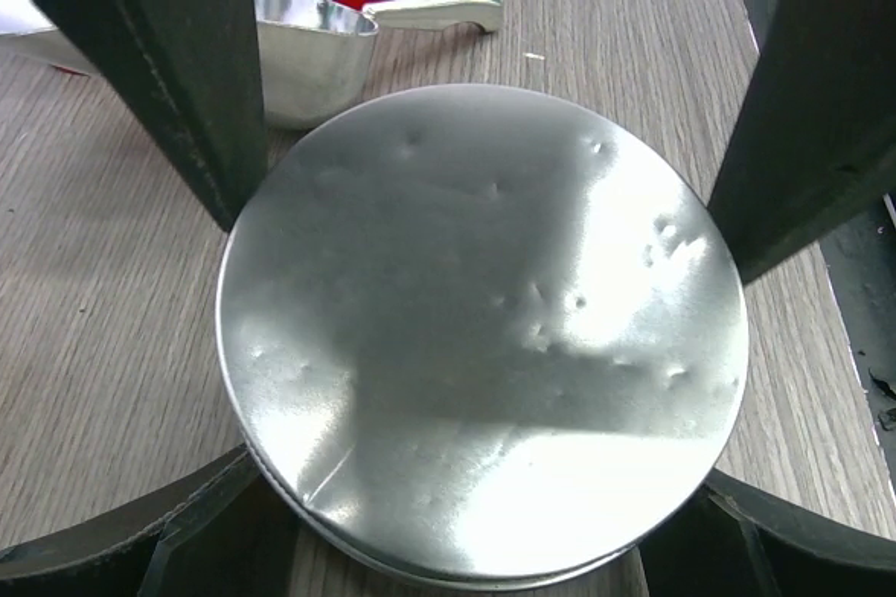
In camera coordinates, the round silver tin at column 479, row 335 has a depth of 8.9 centimetres.
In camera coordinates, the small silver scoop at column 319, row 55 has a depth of 17.7 centimetres.
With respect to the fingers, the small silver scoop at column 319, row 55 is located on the left.
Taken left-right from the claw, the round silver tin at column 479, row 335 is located 0.3 centimetres to the right.
